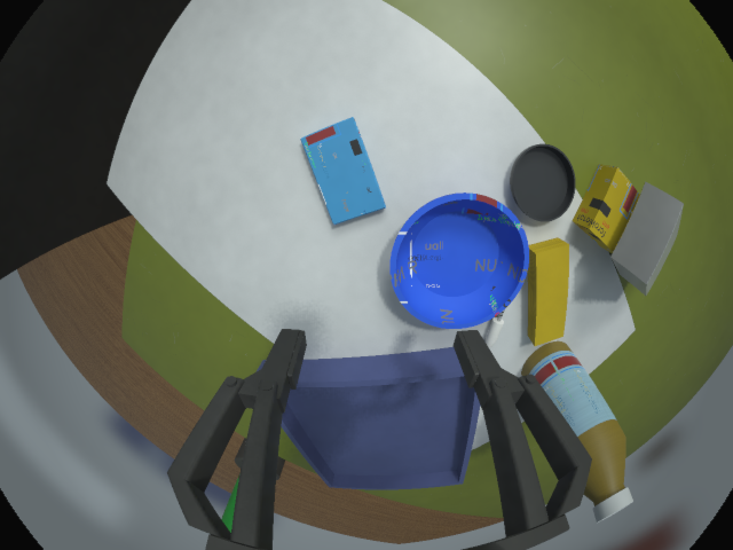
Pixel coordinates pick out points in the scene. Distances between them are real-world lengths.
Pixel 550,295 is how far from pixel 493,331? 2in
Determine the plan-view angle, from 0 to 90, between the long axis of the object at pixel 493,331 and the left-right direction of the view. 85°
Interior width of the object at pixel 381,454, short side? 8in
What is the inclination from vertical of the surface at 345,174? 90°
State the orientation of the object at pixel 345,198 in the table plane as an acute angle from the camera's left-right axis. 71°
